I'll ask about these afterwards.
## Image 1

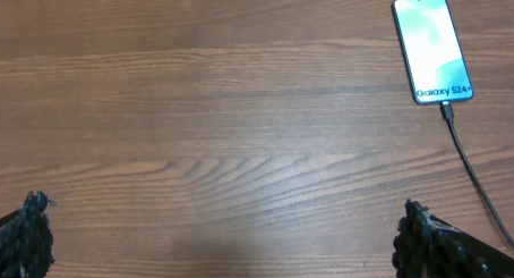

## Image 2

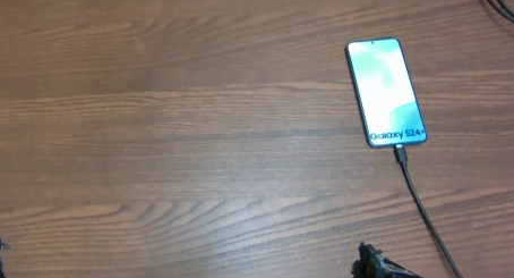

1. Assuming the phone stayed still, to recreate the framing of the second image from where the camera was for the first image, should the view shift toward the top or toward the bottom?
Toward the top.
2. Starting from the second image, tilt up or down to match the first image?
Down.
